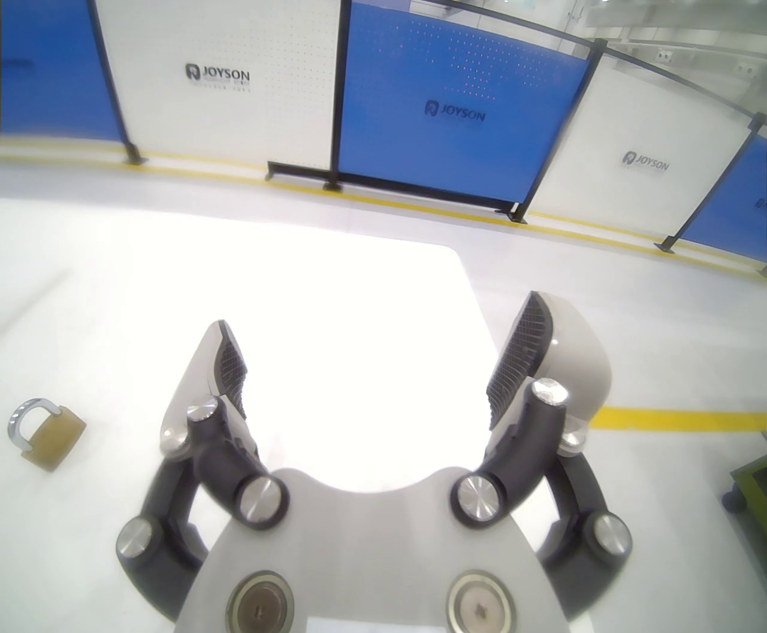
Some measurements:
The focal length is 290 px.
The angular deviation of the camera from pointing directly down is 45°.
